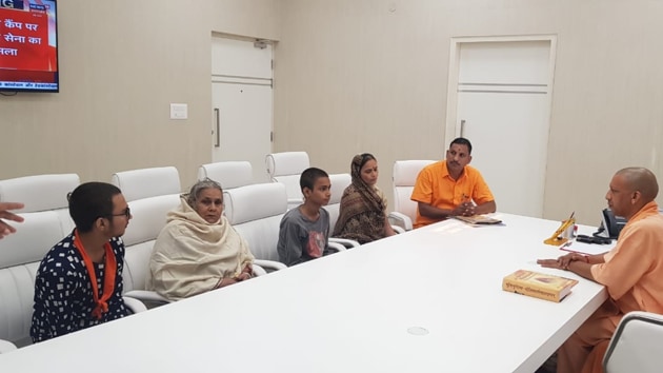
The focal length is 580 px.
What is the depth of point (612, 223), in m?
3.396
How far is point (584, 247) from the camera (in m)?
3.145
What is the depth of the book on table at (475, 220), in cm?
376.2
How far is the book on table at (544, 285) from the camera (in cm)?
234.4
